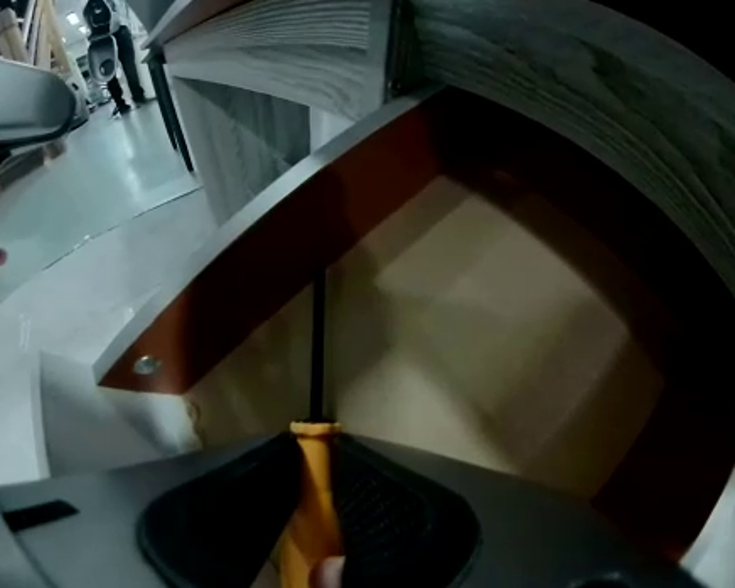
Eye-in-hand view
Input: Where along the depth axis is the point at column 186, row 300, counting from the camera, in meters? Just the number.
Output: 0.083
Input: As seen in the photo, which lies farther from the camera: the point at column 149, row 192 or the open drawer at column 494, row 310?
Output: point at column 149, row 192
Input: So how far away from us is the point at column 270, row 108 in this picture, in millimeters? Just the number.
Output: 555
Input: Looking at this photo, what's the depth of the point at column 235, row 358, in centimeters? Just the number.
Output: 12.2
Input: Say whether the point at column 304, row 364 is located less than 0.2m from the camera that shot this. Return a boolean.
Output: true
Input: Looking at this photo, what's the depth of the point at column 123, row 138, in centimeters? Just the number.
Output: 99.2
